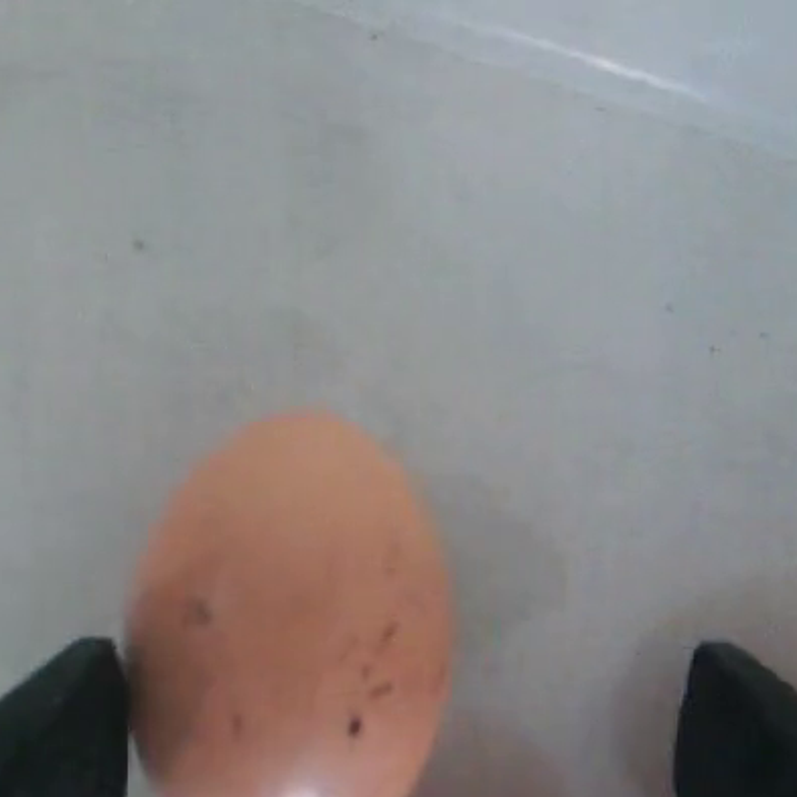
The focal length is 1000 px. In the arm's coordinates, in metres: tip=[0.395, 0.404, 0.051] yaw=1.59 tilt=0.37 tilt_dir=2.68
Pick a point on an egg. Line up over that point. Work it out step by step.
Egg: pixel (286, 639)
Spot straight below the gripper: (407, 702)
Error right in the image ≈ -0.015 m
Error up in the image ≈ 0.008 m
Image right, in the arm's axes = (cos(yaw), sin(yaw)) = (cos(1.59), sin(1.59)) = (-0.019, 1.000)
Image up, in the arm's axes = (-sin(yaw), cos(yaw)) = (-1.000, -0.019)
Move = error right * image right + error up * image up = -0.015 * (-0.019, 1.000) + 0.008 * (-1.000, -0.019) = (-0.008, -0.015) m
New position = tip + move = (0.395, 0.404) + (-0.008, -0.015) = (0.387, 0.389) m
Distance to move = sqrt((-0.008)^2 + (-0.015)^2) = 0.017 m
Lined up already (within 0.02 m)? 0.017 < 0.02, so yes
